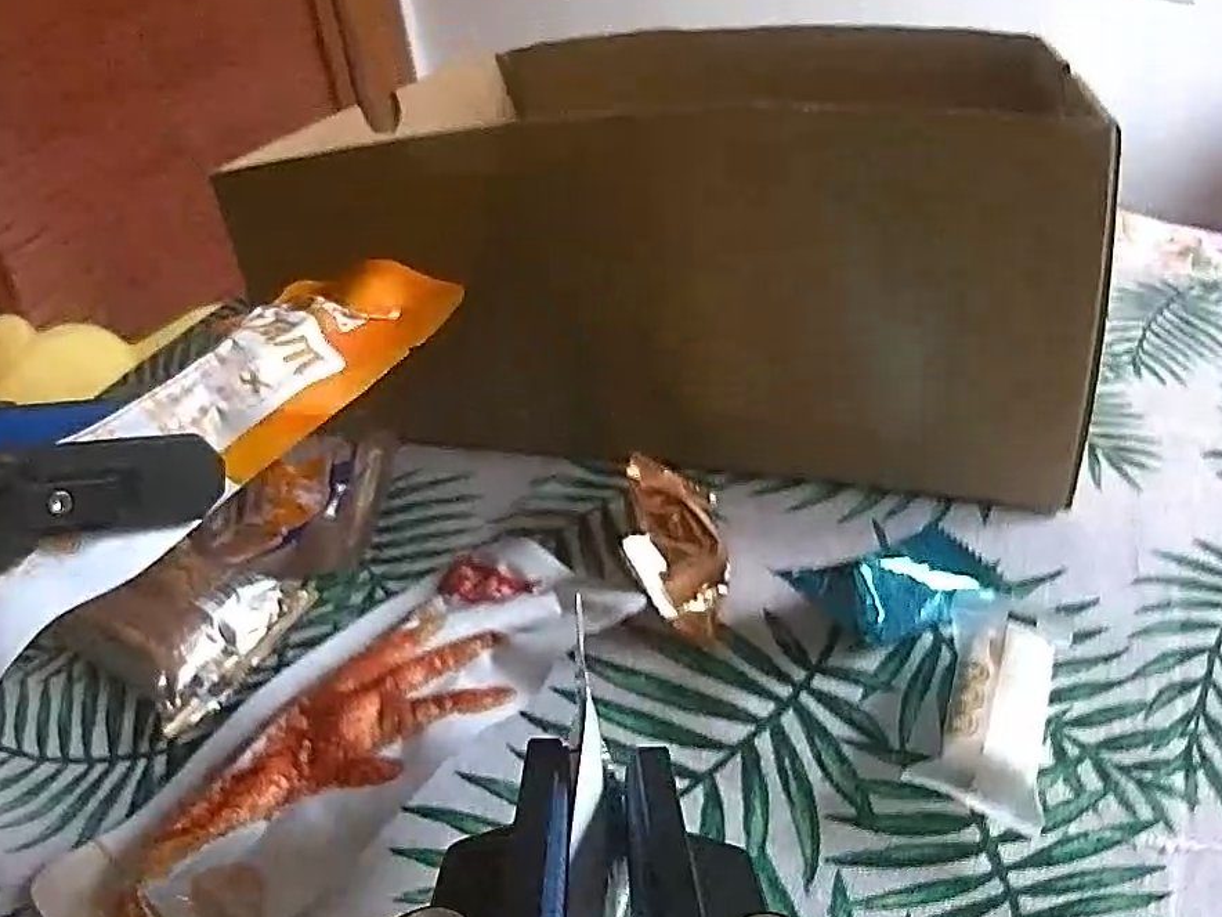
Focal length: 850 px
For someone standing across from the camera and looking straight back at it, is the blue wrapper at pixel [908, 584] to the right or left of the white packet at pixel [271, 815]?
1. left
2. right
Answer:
1.
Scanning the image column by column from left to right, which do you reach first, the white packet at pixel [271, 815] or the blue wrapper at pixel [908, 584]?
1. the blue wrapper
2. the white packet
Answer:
2.
